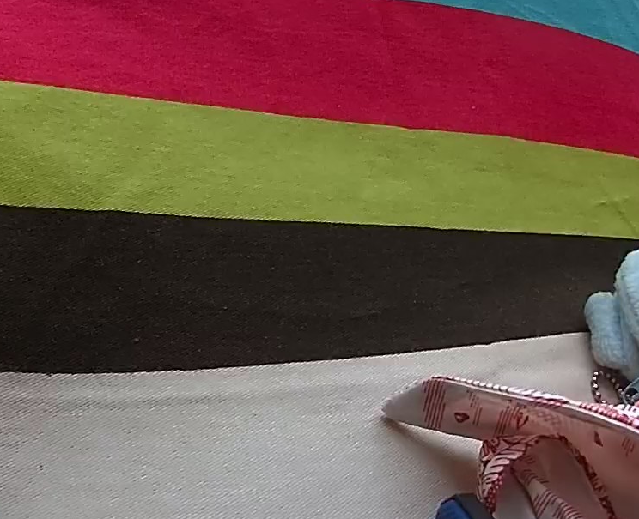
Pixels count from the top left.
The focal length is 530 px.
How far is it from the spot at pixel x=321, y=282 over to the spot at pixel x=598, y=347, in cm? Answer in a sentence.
In the real scene, the spot at pixel x=321, y=282 and the spot at pixel x=598, y=347 are separated by 9.1 centimetres, point to point.
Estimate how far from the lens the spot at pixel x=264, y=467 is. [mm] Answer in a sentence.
Relative to the camera, the spot at pixel x=264, y=467 sits at a depth of 110 millimetres.
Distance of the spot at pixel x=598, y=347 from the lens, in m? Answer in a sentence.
The spot at pixel x=598, y=347 has a depth from the camera of 0.150 metres.
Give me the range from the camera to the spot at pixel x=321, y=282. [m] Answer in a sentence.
Relative to the camera, the spot at pixel x=321, y=282 sits at a depth of 0.144 metres.
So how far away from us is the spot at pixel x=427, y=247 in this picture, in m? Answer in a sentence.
From the viewpoint of this photo, the spot at pixel x=427, y=247 is 0.158 metres away.
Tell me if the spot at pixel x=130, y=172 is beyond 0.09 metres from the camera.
Yes
